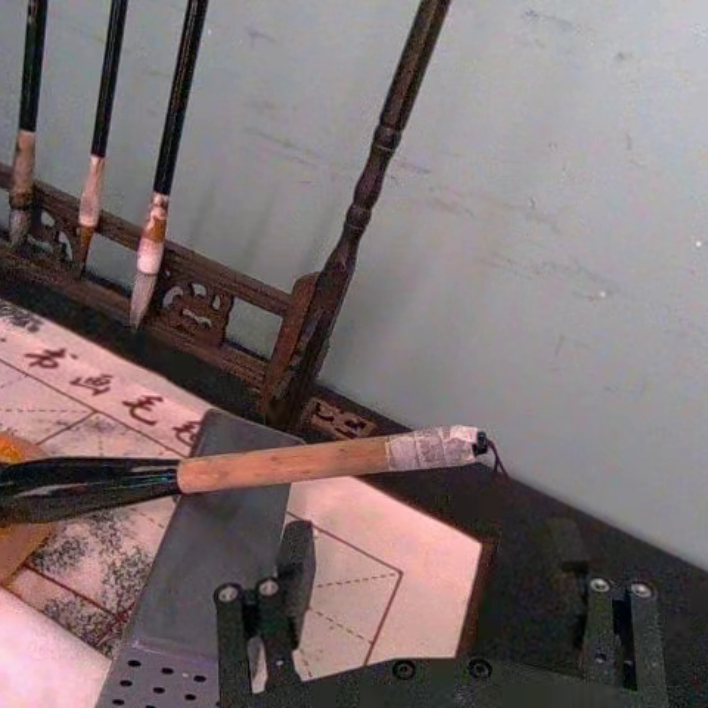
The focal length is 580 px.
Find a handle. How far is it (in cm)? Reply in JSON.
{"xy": [452, 446], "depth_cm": 20.8}
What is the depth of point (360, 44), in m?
0.371
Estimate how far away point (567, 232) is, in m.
0.377
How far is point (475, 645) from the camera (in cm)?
29.4
